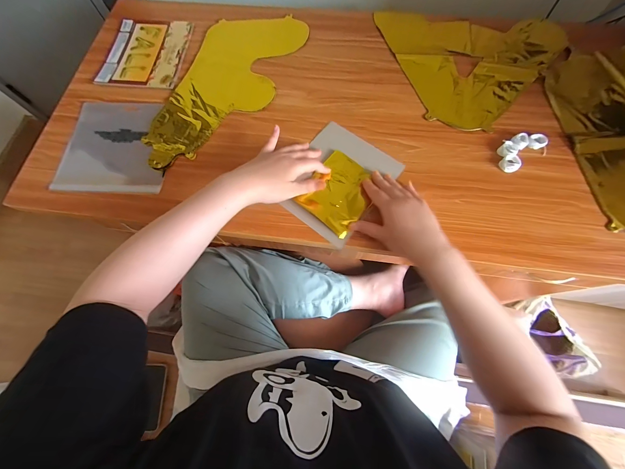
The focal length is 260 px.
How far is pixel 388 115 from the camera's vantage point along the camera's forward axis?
1.634ft

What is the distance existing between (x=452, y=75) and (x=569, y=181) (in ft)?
0.932

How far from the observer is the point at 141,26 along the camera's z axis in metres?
0.586

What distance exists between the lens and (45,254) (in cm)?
132.0

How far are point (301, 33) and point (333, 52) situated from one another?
8.4 cm

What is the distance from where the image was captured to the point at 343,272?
2.247 feet

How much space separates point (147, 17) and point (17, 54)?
1142 millimetres

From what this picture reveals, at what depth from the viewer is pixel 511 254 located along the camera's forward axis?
0.412 meters

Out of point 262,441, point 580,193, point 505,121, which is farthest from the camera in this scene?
point 505,121

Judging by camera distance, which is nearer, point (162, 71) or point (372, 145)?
point (372, 145)

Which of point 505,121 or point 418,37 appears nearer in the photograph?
point 505,121

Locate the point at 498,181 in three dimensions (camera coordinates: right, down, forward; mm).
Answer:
(312, -89, 441)

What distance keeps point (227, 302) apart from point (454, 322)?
1.399ft

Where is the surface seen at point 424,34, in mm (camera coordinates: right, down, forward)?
(234, -417, 549)

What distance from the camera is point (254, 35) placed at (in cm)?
55.8

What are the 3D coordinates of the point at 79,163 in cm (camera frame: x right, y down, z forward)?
(-44.9, -13.6, 50.8)

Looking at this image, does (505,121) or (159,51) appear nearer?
(505,121)

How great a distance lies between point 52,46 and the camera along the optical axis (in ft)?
4.010

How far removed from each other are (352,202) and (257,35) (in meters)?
0.429

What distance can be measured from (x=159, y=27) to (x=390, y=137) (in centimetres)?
57.2

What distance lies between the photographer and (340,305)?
0.630 metres

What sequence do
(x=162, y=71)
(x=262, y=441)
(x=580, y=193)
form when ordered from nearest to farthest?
(x=262, y=441) → (x=580, y=193) → (x=162, y=71)

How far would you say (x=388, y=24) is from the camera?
0.570 m
